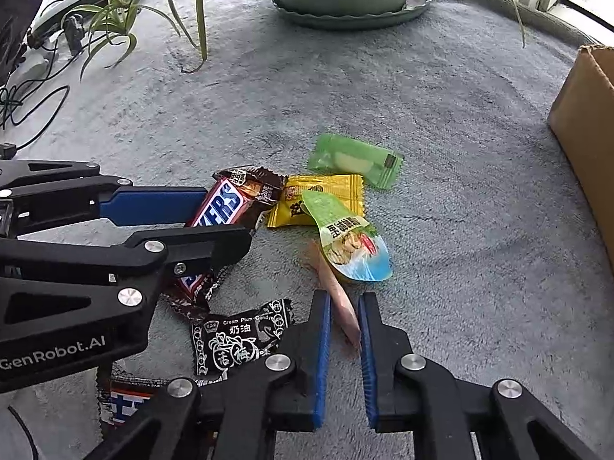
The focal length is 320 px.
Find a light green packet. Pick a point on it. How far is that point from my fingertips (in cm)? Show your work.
Where the fingertips would meet: pixel (342, 308), depth ≈ 12.9 cm
Light green packet: pixel (354, 159), depth ≈ 16.1 cm
Ahead = object depth − fingertip depth = 16.1 − 12.9 = 3.2 cm
Right of the fingertips ≈ 0.6 cm
Down from the fingertips ≈ -6.8 cm
Total distance = √(ahead² + right² + down²) = √(3.2² + 0.6² + (-6.8)²) = 7.5 cm
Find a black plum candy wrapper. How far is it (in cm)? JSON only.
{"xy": [241, 338], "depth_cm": 12.0}
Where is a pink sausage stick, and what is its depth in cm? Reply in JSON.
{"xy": [341, 308], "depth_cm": 11.8}
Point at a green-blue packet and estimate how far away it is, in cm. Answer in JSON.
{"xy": [351, 241], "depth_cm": 12.7}
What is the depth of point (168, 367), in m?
0.123
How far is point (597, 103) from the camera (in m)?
0.111
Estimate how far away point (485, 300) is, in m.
0.127
